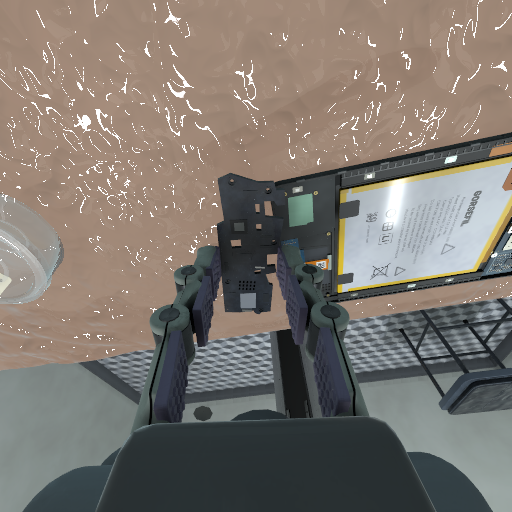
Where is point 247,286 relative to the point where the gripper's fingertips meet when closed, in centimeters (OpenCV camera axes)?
(-0.2, 1.0, 3.3)

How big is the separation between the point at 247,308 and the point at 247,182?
0.340 ft

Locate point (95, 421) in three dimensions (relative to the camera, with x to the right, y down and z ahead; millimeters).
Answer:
(-1124, 1159, 1674)

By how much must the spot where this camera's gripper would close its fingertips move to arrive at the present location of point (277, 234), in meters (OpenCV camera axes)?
(0.017, -0.025, 0.004)

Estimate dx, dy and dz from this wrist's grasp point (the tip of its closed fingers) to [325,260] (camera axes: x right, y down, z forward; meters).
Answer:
(0.058, -0.008, 0.047)

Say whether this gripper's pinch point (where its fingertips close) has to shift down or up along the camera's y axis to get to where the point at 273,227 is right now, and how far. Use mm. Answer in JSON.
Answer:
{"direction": "up", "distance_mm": 28}

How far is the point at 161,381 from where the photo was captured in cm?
7.0

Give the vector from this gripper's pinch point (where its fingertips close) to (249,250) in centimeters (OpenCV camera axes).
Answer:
(0.0, -1.5, 1.1)

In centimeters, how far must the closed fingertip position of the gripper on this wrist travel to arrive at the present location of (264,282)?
3.3

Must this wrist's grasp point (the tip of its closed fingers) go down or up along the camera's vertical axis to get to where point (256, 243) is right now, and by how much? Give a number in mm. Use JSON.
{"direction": "up", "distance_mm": 19}

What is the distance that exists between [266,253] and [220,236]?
0.031 meters

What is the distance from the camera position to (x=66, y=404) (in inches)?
58.75

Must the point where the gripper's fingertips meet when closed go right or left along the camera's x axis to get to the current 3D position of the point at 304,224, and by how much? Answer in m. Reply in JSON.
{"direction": "right", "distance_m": 0.037}

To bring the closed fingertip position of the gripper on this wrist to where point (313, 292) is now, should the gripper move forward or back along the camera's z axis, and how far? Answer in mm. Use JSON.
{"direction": "back", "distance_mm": 30}

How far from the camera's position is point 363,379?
2.008 metres

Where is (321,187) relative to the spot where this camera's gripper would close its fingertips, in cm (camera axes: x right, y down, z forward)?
(4.4, -5.4, 0.9)

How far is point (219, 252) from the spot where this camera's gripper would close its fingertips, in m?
0.025

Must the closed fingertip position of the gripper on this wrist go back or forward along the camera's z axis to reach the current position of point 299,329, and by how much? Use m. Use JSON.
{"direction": "back", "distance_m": 0.035}

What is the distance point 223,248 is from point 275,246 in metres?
0.032

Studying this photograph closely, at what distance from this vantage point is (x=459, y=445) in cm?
160.5
